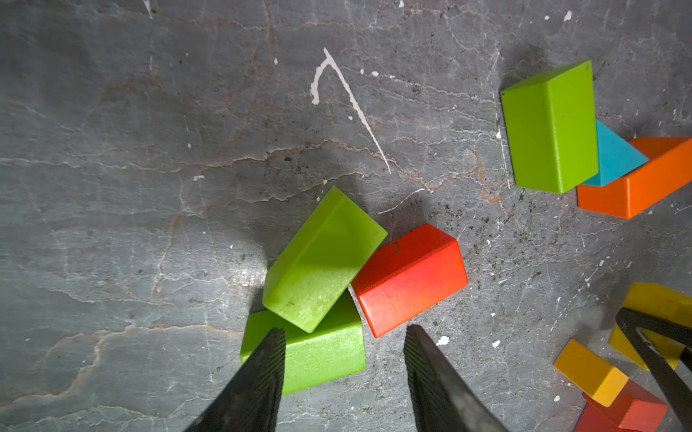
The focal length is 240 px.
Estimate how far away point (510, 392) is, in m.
0.211
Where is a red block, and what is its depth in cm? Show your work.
Pixel: (414, 272)
Edges: (360, 304), (458, 246)
Apparent size = √((458 - 360)² + (304 - 246)²) = 114 px
Real size ≈ 5.9 cm
Distance = focal length · real size / apparent size = 240 · 5.9 / 114 = 12.4 cm
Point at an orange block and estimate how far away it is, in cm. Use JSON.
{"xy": [623, 198], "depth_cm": 15.4}
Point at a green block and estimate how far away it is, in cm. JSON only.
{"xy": [549, 110], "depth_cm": 12.5}
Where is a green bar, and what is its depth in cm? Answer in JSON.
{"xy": [325, 354], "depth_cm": 12.3}
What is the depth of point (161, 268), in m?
0.124
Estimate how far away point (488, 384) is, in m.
0.202
